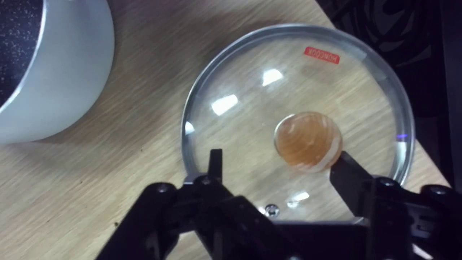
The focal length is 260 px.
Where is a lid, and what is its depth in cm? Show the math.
Location: (297, 98)
Opposite edges: (183, 117), (413, 127)
Size in pixels = √((413 - 183)² + (127 - 117)²) = 230 px
True size ≈ 17.6 cm
Distance from the camera = focal length · true size / size in pixels = 260 · 17.6 / 230 = 19.9 cm
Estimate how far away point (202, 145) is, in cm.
21.1
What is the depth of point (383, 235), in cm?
7.9
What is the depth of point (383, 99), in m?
0.204
